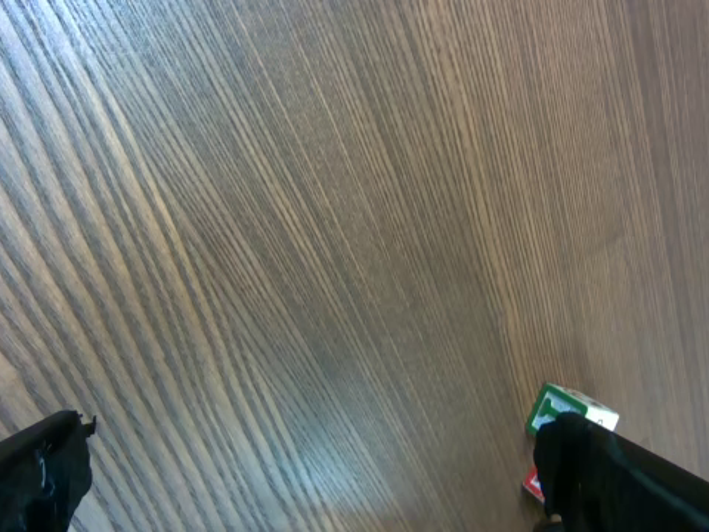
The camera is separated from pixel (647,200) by 11.4 inches.
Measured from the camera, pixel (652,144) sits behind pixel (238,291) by 3.7 inches.
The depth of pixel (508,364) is 10.5 inches.
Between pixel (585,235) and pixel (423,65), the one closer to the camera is pixel (423,65).
